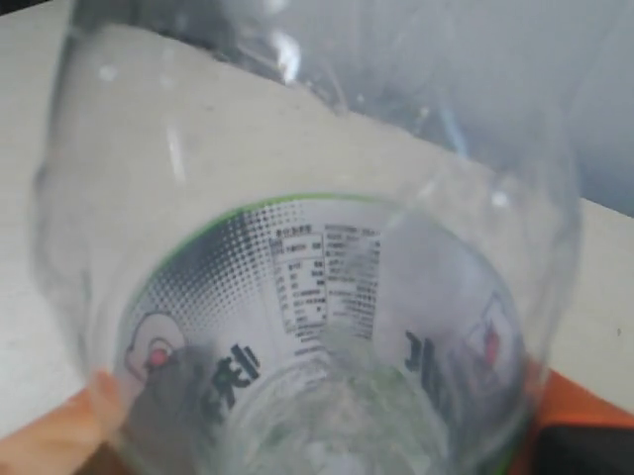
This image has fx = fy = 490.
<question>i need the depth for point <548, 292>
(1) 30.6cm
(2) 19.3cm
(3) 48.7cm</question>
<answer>3</answer>
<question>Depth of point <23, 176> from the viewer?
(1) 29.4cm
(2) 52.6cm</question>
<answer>2</answer>
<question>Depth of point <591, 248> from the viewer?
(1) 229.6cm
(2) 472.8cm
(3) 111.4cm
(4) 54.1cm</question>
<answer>4</answer>
